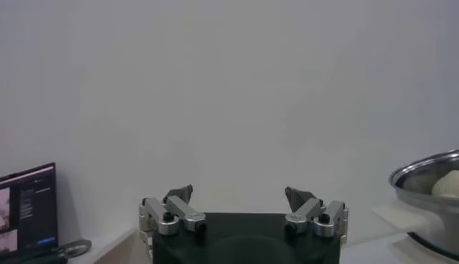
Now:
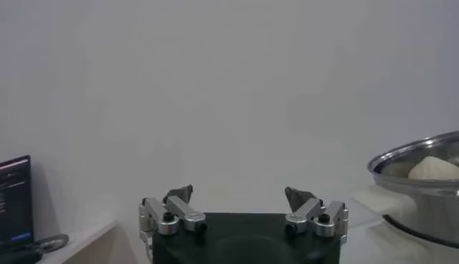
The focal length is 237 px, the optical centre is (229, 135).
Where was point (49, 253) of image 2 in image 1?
[73, 258]
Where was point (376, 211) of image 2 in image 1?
[401, 227]
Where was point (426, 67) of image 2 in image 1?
[448, 77]
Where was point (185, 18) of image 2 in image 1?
[203, 31]
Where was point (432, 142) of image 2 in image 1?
[456, 155]
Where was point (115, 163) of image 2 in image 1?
[134, 171]
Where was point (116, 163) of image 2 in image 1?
[136, 172]
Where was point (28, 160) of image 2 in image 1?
[53, 167]
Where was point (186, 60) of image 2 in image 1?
[204, 72]
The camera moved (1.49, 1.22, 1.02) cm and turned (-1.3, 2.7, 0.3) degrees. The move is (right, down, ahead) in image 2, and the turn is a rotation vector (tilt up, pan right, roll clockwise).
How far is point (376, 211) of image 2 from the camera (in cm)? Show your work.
In image 1: (401, 227)
Lens distortion: small
Corrected for the turn = (401, 227) rotated by (1.3, -2.7, -0.3) degrees = (384, 217)
Shift in x = 384 − 376 = 8 px, too small to triangulate
Depth ≈ 28.8 cm
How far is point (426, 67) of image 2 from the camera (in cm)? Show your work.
In image 1: (448, 77)
Lens distortion: small
Corrected for the turn = (448, 77) rotated by (1.3, -2.7, -0.3) degrees = (429, 73)
Shift in y = 73 − 67 = 6 px, too small to triangulate
Depth ≈ 63.3 cm
